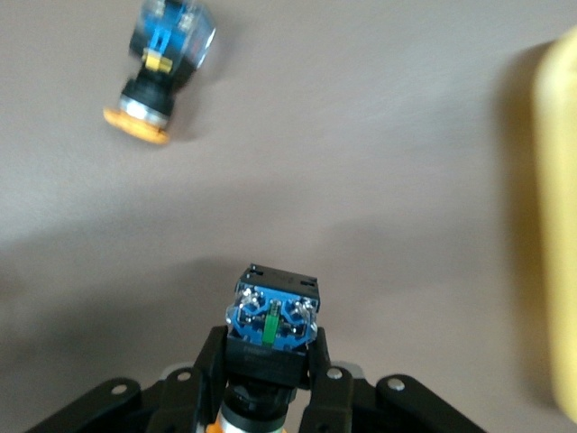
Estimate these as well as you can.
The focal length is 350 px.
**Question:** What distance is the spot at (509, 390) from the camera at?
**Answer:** That's 25.3 centimetres.

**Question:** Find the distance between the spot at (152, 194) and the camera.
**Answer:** Depth: 23.1 centimetres.

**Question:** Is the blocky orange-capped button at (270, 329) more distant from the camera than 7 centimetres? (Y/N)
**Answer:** Y

